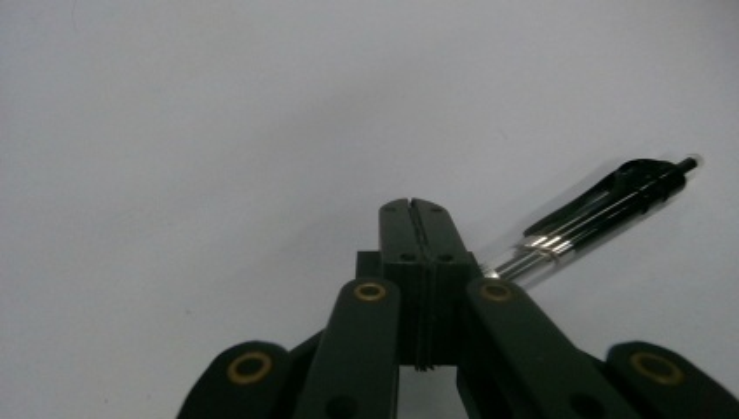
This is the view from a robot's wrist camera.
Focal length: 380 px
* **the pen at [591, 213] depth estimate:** 11.8 centimeters
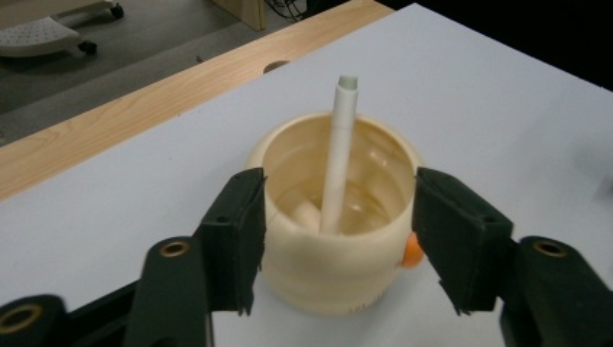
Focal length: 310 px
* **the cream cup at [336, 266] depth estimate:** 13.7 centimeters
